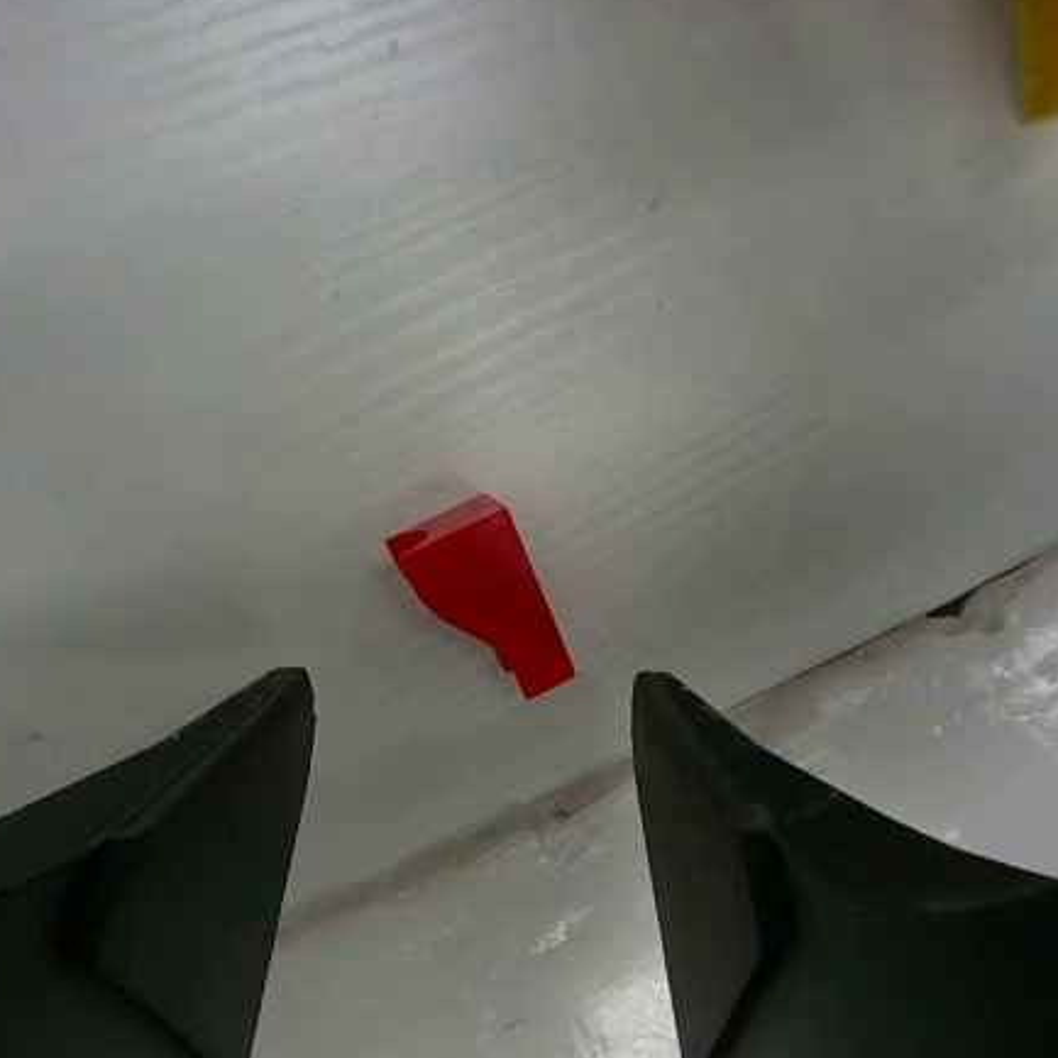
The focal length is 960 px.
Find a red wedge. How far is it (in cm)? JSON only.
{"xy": [485, 594], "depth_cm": 15.3}
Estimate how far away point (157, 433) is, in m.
0.148
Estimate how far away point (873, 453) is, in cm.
18.1
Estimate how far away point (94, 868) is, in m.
0.075
